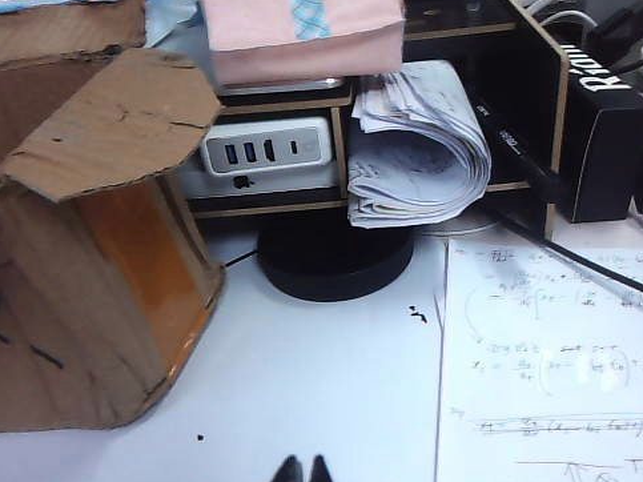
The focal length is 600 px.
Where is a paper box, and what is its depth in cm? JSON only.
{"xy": [79, 284], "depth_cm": 24.5}
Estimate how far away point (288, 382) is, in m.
0.306
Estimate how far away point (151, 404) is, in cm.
29.1
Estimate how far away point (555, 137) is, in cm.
34.9
